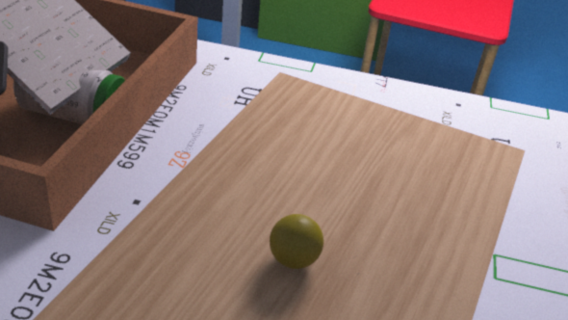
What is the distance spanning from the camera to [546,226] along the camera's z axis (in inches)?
31.56

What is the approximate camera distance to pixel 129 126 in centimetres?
84.1

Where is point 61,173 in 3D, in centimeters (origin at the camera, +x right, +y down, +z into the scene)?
(-23.3, 1.4, 70.0)

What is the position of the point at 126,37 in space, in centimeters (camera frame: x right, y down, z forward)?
(-23.9, -18.6, 102.2)

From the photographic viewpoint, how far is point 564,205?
0.837 metres

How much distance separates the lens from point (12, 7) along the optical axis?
2.737 feet

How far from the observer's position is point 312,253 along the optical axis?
677mm

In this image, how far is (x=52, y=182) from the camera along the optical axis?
2.254ft

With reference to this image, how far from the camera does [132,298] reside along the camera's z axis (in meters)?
0.653

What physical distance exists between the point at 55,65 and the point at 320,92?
0.375m

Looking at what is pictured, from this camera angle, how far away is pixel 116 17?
1.008 m

